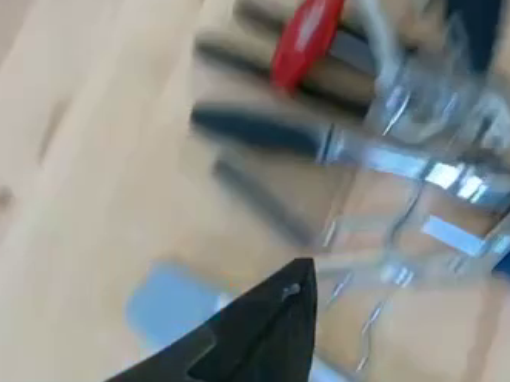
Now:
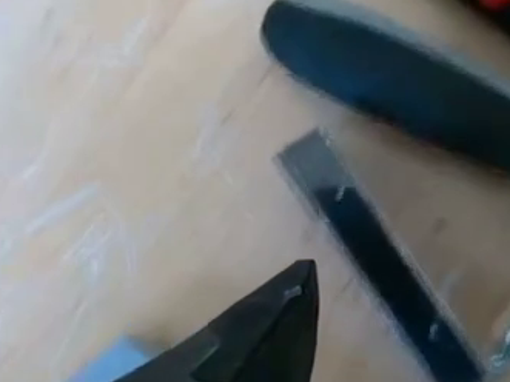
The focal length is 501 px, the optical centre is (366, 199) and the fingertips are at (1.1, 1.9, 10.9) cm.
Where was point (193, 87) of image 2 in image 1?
[164, 152]
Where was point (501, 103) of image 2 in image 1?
[296, 134]
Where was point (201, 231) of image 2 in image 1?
[185, 214]
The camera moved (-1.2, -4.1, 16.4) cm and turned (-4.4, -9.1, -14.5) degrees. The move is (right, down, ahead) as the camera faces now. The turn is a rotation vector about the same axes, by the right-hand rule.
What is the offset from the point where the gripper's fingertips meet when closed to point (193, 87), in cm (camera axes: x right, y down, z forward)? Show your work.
Same point in image 1: (164, 152)
Lens distortion: small
Corrected for the turn = (164, 152) rotated by (4.4, 9.1, 14.5) degrees = (271, 78)
Shift in x = 271 - 193 = 78 px
Pixels from centre = 271 - 366 = -95 px
Depth = (focal length * move right - pixels from centre * move ahead) / shift = (501 * (-1.2) - (-95) * 16.4) / 78 = (-601.2 - (-1558)) / 78 = 956.8 / 78 = 12.3 cm
Right of the camera = (x - centre x) * depth / focal length = (193 - 366) * 12.3 / 501 = -4.2 cm
Down from the camera = (y - centre y) * depth / focal length = (87 - 199) * 12.3 / 501 = -2.7 cm
From the fingertips = (right, down, depth) - fingertips = (-4.2, -2.7, 12.3) - (1.1, 1.9, 10.9) = (-5.3, -4.6, 1.4) cm
Would closing now pinch that exact spot? no
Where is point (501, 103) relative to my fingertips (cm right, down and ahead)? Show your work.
Same point in image 1: (296, 134)
Lens distortion: small
Corrected for the turn = (296, 134) rotated by (4.4, 9.1, 14.5) degrees = (398, 90)
Shift in x = 398 - 501 = -103 px
Pixels from centre = 398 - 366 = 32 px
Depth = (focal length * move right - pixels from centre * move ahead) / shift = (501 * (-1.2) - 32 * 16.4) / (-103) = (-601.2 - 524.8) / (-103) = -1126 / (-103) = 10.9 cm
Right of the camera = (x - centre x) * depth / focal length = (501 - 366) * 10.9 / 501 = 2.9 cm
Down from the camera = (y - centre y) * depth / focal length = (103 - 199) * 10.9 / 501 = -2.1 cm
From the fingertips = (right, down, depth) - fingertips = (2.9, -2.1, 10.9) - (1.1, 1.9, 10.9) = (1.8, -4.0, 0.0) cm
Would closing now pinch that exact spot? no
